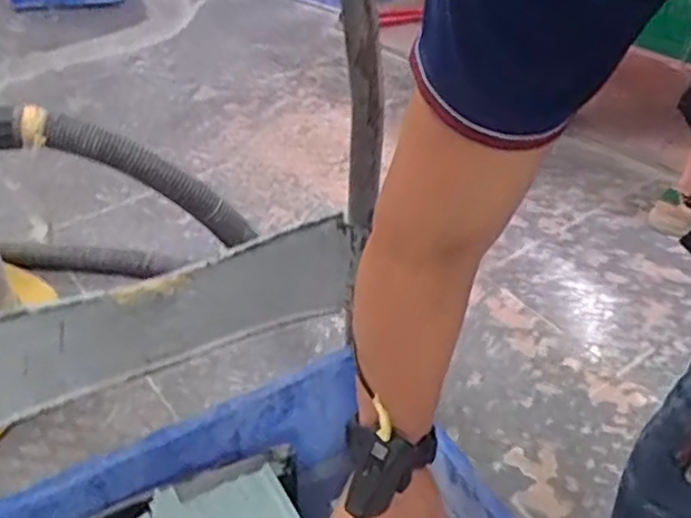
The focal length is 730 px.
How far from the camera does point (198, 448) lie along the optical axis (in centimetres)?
70.2

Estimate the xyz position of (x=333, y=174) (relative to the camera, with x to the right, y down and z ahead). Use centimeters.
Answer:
(-2.8, -18.6, 161.9)

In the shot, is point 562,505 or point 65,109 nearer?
point 562,505

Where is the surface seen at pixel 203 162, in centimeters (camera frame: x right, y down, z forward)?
(-32.4, -22.0, 166.4)

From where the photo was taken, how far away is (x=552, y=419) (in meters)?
1.117

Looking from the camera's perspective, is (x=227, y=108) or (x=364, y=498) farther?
(x=227, y=108)

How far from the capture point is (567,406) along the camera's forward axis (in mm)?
1137

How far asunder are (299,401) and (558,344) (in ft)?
2.065

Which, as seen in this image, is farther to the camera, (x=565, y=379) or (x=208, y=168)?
(x=208, y=168)

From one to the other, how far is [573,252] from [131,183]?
0.927m

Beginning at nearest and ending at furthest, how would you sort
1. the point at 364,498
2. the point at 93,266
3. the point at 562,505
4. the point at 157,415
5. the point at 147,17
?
the point at 364,498 < the point at 562,505 < the point at 157,415 < the point at 93,266 < the point at 147,17

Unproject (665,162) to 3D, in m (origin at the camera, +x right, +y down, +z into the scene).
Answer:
(0.707, -0.213, 1.646)

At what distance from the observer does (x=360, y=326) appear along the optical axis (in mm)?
503

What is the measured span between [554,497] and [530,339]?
11.95 inches

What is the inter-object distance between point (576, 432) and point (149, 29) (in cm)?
171.4

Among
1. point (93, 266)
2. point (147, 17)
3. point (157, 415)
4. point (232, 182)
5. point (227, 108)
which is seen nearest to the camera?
point (157, 415)

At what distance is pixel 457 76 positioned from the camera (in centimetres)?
35.2

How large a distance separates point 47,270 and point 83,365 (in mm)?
774

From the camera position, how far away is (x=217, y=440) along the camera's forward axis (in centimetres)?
71.2

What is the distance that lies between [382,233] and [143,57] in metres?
1.756

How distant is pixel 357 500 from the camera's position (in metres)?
0.532

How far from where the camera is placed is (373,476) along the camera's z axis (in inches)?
20.76

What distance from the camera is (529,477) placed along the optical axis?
40.80 inches
